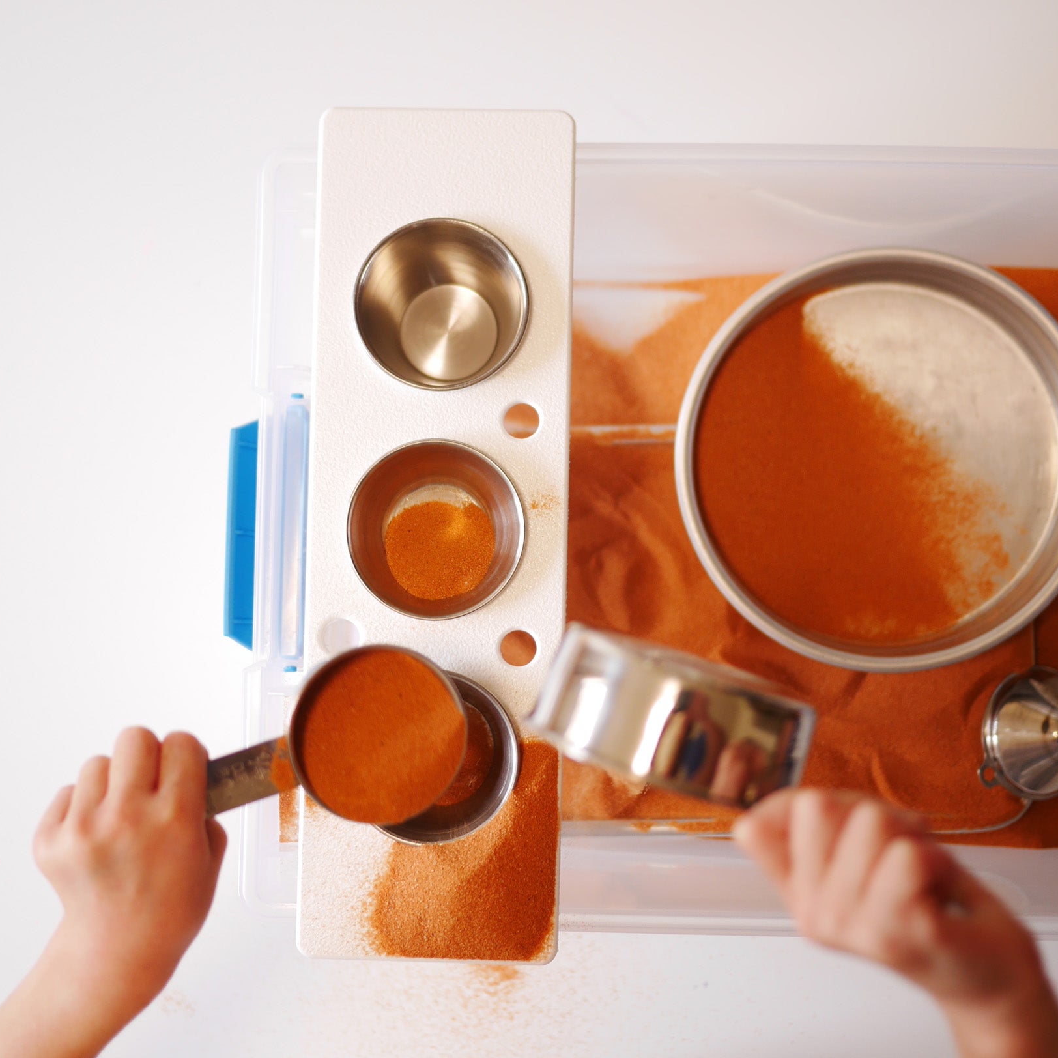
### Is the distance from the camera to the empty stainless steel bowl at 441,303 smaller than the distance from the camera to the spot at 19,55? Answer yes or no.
yes

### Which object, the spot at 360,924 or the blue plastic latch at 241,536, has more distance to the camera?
the blue plastic latch at 241,536

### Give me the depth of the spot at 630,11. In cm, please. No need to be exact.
48 centimeters

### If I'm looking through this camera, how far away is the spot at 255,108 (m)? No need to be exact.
0.48 meters

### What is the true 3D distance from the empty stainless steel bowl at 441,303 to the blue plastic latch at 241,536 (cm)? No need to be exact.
12 centimeters

